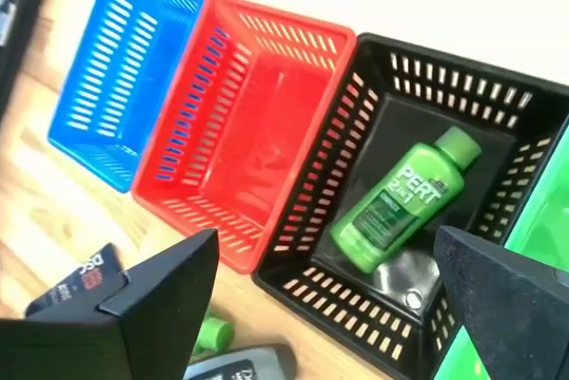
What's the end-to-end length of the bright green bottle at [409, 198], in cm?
9.7
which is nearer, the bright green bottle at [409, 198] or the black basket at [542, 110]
black basket
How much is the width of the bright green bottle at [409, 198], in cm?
3.5
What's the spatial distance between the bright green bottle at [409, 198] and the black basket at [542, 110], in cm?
7.6
